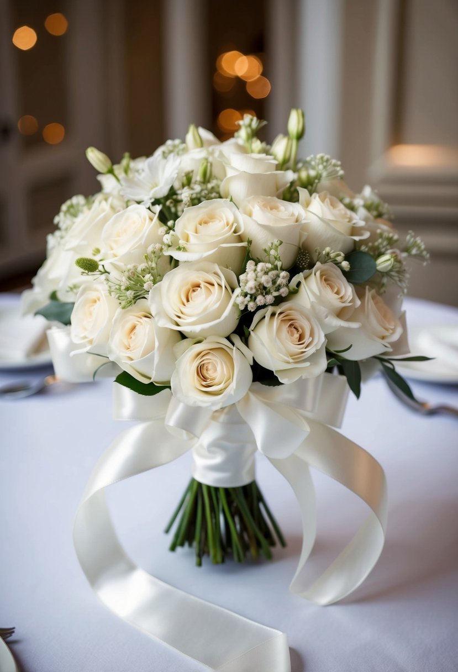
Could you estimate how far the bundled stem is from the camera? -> Around 799 millimetres
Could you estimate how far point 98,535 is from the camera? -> Around 771 millimetres
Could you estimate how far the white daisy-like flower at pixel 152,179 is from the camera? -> Around 748 millimetres
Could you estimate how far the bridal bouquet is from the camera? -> Around 673 millimetres
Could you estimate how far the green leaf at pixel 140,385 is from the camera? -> Around 720 millimetres
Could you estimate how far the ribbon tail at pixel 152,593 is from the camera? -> Around 752 millimetres
